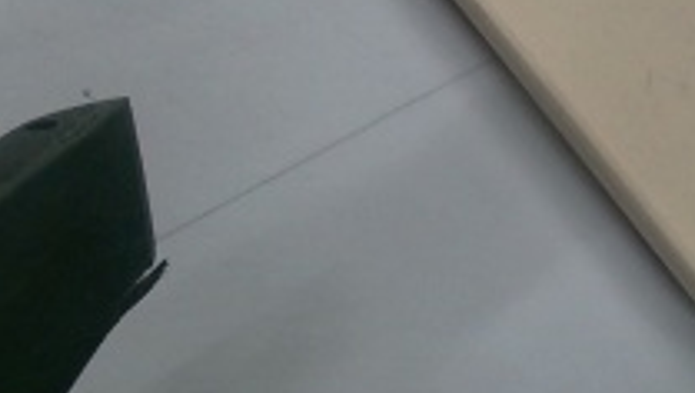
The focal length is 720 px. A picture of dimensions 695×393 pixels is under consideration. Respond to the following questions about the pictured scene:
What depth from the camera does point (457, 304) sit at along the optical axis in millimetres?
157

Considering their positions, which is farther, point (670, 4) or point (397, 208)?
point (670, 4)

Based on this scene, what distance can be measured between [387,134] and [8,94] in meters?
0.08

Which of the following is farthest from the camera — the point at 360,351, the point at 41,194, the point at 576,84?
the point at 576,84

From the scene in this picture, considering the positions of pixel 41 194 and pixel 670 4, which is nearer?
pixel 41 194

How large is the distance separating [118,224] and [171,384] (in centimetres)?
6.4

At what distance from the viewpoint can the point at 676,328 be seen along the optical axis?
0.16 m

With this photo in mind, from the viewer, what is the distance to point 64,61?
168 millimetres

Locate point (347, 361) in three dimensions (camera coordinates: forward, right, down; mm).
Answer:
(149, 1, 34)

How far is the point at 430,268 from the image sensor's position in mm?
159

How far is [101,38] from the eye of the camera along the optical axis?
0.17m

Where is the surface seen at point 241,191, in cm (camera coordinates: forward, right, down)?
(16.1, -2.2, -0.1)

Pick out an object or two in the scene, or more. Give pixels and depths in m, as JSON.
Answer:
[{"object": "pale counter", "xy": [307, 44], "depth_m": 0.177}]

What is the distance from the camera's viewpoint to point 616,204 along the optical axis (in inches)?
6.76

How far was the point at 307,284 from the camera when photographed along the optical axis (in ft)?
0.51

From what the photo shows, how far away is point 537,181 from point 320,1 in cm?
7.0

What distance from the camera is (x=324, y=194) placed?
16.3 centimetres

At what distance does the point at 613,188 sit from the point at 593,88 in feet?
0.09
